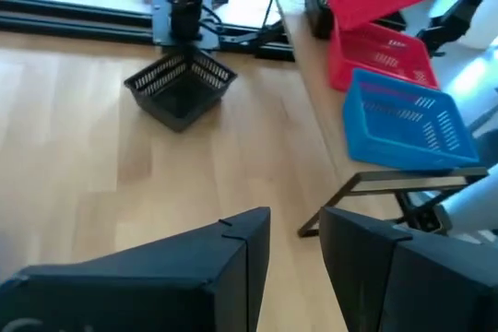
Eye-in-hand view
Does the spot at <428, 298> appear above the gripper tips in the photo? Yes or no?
no
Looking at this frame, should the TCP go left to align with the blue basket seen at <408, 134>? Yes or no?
no
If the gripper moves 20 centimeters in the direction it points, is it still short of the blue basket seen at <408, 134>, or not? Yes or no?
yes
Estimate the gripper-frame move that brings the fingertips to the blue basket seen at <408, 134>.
19.1 centimeters right, 4.7 centimeters down, 32.6 centimeters forward
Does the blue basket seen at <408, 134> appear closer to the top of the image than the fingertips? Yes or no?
yes
